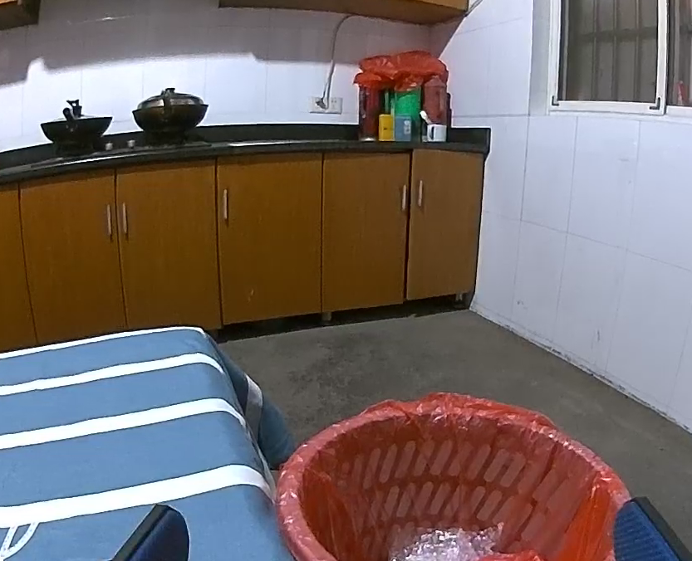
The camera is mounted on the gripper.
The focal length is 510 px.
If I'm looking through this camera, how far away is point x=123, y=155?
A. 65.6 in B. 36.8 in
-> A. 65.6 in
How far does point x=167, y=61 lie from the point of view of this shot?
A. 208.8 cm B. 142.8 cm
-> A. 208.8 cm
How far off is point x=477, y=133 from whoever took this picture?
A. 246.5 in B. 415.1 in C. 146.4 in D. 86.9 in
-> D. 86.9 in
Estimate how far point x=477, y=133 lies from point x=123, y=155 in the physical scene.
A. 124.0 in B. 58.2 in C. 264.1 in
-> B. 58.2 in
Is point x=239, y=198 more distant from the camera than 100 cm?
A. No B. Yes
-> B. Yes
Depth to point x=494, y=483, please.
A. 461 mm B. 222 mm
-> A. 461 mm
